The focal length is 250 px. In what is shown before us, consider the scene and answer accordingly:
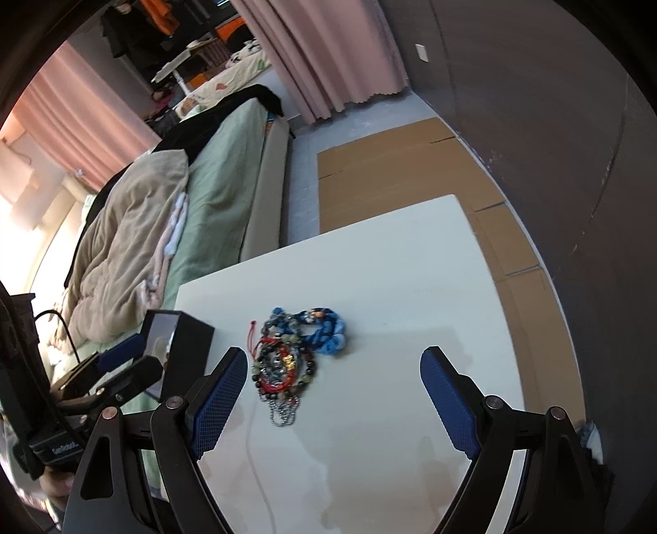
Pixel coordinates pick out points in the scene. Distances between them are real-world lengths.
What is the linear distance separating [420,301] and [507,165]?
2.323 feet

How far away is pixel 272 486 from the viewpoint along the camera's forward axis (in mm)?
180

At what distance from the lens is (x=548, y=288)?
0.506 metres

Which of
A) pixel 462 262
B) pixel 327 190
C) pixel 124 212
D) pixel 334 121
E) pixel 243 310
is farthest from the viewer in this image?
pixel 334 121

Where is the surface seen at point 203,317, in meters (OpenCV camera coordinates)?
(-0.182, 0.049, 0.324)

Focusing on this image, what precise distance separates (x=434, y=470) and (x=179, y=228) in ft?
2.029

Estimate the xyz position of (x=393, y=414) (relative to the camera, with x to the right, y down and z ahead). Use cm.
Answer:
(4.9, 10.5, 17.9)

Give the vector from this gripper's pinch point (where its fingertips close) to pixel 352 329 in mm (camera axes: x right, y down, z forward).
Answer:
(17, 7, 100)

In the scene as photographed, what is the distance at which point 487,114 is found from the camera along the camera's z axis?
1.820 ft

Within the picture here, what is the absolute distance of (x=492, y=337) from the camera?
169 millimetres

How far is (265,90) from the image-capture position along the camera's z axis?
0.950 metres

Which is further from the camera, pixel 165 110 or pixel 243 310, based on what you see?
pixel 165 110

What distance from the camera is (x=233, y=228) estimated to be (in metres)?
0.612

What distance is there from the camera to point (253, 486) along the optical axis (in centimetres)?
18.5

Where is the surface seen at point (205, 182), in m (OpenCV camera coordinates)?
(-0.349, -0.276, 0.597)

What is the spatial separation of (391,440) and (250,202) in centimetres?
72.6

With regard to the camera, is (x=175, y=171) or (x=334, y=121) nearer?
(x=175, y=171)

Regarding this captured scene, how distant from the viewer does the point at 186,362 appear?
0.253 m

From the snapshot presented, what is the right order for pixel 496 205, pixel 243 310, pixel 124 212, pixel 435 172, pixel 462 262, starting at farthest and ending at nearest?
pixel 435 172, pixel 496 205, pixel 124 212, pixel 243 310, pixel 462 262

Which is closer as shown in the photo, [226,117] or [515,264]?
[515,264]

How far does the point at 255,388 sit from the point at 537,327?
0.656 meters

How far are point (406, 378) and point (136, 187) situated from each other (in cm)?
77.2

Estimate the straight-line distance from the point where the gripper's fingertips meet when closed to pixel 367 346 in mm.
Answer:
94

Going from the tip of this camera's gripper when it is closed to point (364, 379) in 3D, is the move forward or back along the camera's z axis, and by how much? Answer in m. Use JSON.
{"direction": "forward", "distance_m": 0.073}

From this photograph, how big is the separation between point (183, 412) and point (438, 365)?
9.7 centimetres

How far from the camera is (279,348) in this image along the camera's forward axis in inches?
9.25

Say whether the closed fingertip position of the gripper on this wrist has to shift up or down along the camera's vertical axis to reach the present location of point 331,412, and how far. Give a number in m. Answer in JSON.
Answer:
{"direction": "down", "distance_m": 0.077}
